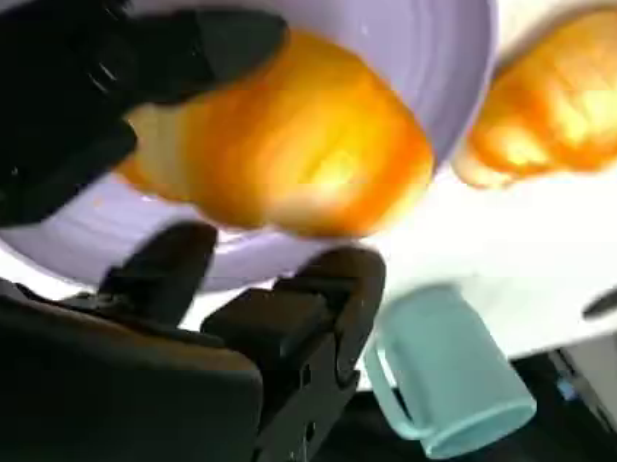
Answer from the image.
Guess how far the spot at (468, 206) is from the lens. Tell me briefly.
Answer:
The spot at (468, 206) is at a depth of 33.6 cm.
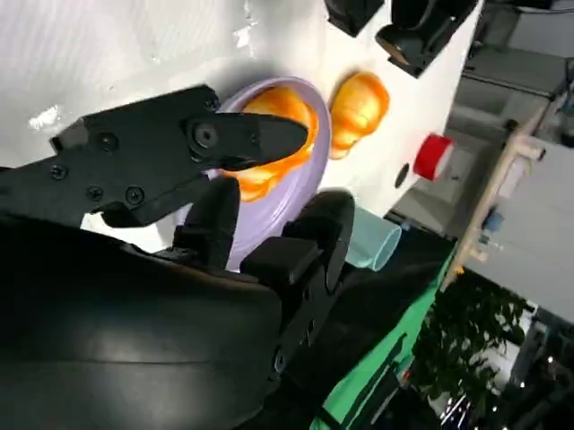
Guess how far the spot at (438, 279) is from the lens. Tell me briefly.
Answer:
The spot at (438, 279) is at a depth of 108.3 cm.
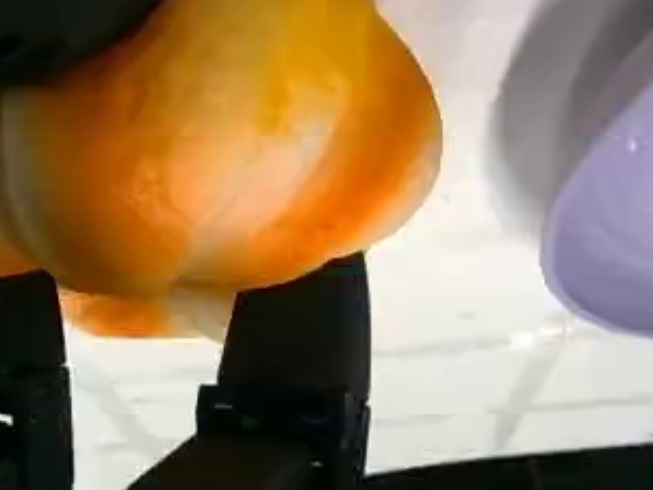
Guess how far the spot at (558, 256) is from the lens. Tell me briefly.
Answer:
The spot at (558, 256) is at a depth of 19.9 cm.
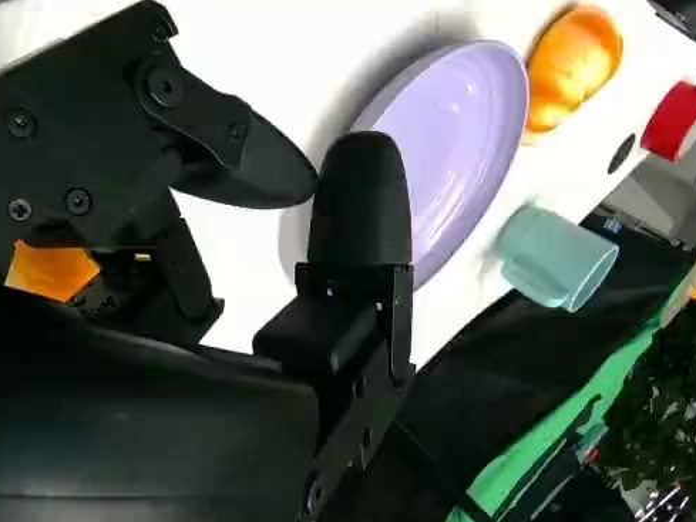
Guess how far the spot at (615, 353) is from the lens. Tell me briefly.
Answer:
The spot at (615, 353) is at a depth of 100.8 cm.
